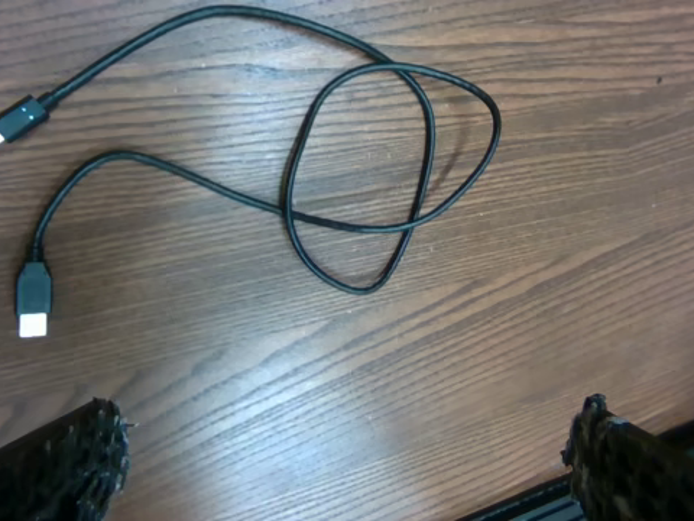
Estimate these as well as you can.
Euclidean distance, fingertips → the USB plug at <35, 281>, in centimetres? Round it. 22 centimetres
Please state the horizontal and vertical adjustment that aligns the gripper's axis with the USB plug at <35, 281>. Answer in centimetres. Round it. left: 16 centimetres, then down: 4 centimetres
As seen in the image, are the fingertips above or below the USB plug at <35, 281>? below
